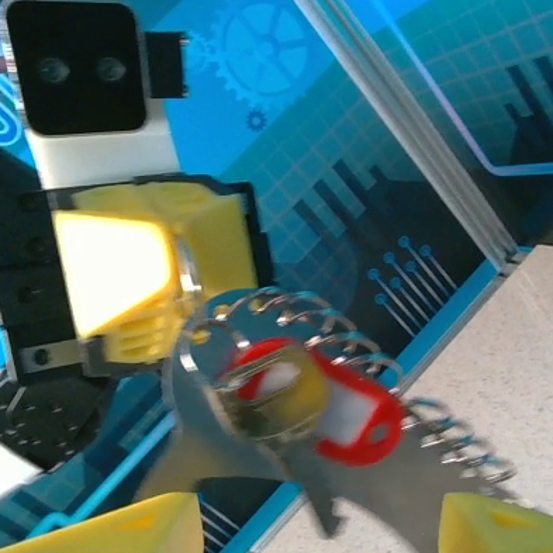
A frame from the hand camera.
The lateral move that lines the hand up with the key seen at (x=352, y=420) is 0.3 in to the right.
Looking down the gripper's axis, the fingertips are behind the key seen at (x=352, y=420) by 1.3 in.
